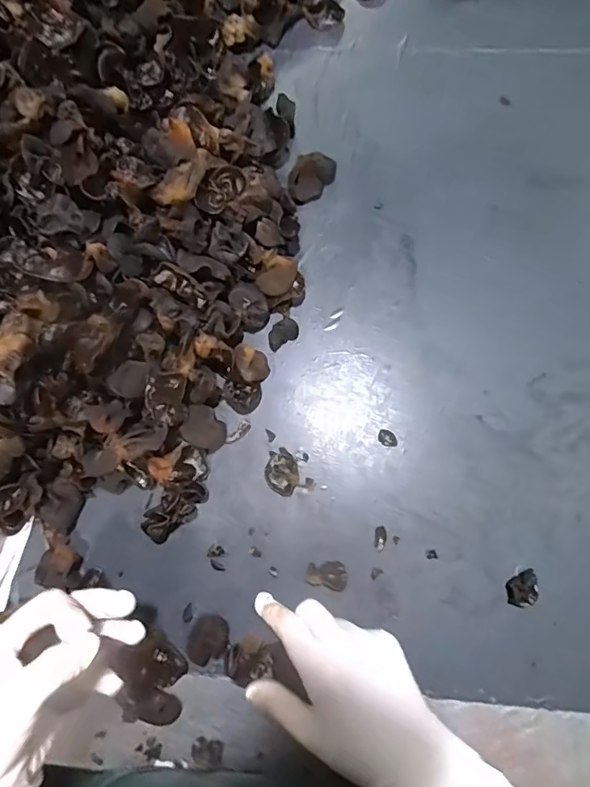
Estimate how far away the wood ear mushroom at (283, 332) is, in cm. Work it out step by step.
Edges: (268, 343), (297, 324)
Real size ≈ 3.1 cm
Size in the image = √((297 − 268)² + (343 − 324)²) = 35 px
Focal length ≈ 480 px
Distance = focal length × real size ÷ size in the image = 480 × 3.1 ÷ 35 = 42.5 cm
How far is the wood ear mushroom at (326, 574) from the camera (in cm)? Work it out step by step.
Edges: (305, 576), (348, 576)
Real size ≈ 3.3 cm
Size in the image = 348 − 305 = 43 px
Distance = focal length × real size ÷ size in the image = 480 × 3.3 ÷ 43 = 36.8 cm
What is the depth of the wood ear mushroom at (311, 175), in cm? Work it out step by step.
Edges: (311, 152), (311, 201)
Real size ≈ 4.8 cm
Size in the image = 201 − 152 = 49 px
Distance = focal length × real size ÷ size in the image = 480 × 4.8 ÷ 49 = 47.0 cm
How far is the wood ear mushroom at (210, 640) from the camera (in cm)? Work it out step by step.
Edges: (204, 613), (204, 666)
Real size ≈ 4.0 cm
Size in the image = 666 − 613 = 53 px
Distance = focal length × real size ÷ size in the image = 480 × 4.0 ÷ 53 = 36.2 cm
